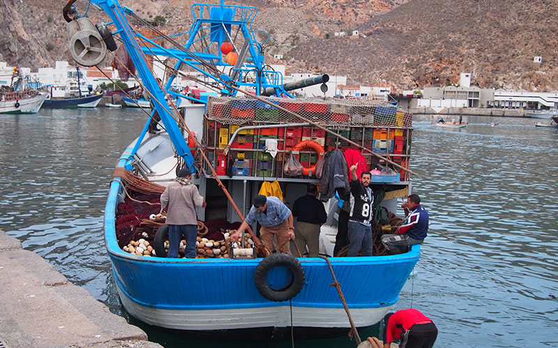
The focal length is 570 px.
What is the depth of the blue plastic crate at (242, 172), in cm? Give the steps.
Edges: (232, 171), (249, 171)
True size ~ 27.3 cm
Size in the image = 249 - 232 = 17 px
Distance = focal length * true size / size in the image = 570 * 27.3 / 17 = 915.4 cm
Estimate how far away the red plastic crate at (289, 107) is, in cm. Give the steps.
Edges: (279, 105), (302, 106)
True size ~ 36.4 cm
Size in the image = sqrt((302 - 279)**2 + (106 - 105)**2) = 23 px
Distance = focal length * true size / size in the image = 570 * 36.4 / 23 = 902.1 cm
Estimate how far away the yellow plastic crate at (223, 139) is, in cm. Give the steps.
Edges: (224, 127), (223, 148)
True size ~ 31.5 cm
Size in the image = sqrt((224 - 223)**2 + (148 - 127)**2) = 21 px
Distance = focal length * true size / size in the image = 570 * 31.5 / 21 = 855.0 cm
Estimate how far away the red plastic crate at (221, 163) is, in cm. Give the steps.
Edges: (222, 152), (220, 175)
True size ~ 36.6 cm
Size in the image = sqrt((222 - 220)**2 + (175 - 152)**2) = 23 px
Distance = focal length * true size / size in the image = 570 * 36.6 / 23 = 907.0 cm
